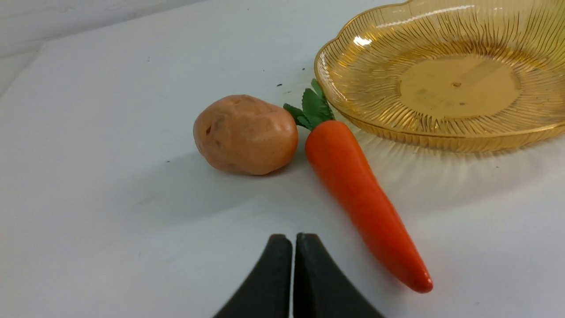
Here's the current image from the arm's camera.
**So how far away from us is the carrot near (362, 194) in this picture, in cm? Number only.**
26.2

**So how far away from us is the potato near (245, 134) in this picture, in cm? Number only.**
29.8

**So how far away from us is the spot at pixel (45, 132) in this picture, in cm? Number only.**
45.0

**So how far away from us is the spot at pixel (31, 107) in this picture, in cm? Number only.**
50.4

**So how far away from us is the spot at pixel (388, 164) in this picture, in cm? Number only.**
32.3

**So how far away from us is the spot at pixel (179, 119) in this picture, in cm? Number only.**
42.6

